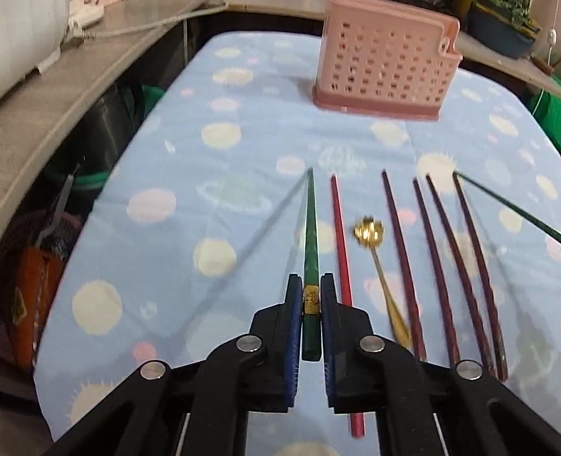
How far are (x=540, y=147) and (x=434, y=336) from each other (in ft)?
1.439

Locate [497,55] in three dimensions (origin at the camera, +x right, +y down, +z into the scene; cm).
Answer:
(59.5, -46.8, 61.5)

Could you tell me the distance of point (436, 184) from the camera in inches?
12.50

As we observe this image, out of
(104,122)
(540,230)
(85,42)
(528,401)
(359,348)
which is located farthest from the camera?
(104,122)

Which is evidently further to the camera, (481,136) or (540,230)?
(481,136)

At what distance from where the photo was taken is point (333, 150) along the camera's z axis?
0.335 m

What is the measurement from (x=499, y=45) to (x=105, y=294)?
1020 millimetres

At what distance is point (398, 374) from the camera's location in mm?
62

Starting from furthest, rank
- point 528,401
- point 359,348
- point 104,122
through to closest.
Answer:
point 104,122, point 528,401, point 359,348

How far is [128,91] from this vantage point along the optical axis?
1.877 ft

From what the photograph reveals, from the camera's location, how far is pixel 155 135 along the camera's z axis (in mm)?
333

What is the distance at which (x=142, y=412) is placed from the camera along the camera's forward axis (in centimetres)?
5.1

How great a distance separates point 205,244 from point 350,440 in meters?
0.188

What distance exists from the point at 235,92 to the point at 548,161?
1.697 feet

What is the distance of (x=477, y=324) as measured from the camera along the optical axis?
0.221 m

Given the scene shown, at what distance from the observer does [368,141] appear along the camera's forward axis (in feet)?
1.148

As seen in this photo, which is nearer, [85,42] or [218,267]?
[218,267]

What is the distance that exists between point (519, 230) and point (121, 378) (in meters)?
0.412

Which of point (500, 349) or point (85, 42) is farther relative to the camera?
point (85, 42)

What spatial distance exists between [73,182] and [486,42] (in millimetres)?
1055

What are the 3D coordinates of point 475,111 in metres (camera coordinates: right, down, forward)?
(0.328, -0.194, 0.429)

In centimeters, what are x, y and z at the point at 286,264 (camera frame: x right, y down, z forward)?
(0.5, 2.9, 25.2)

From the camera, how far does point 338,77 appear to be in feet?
1.155
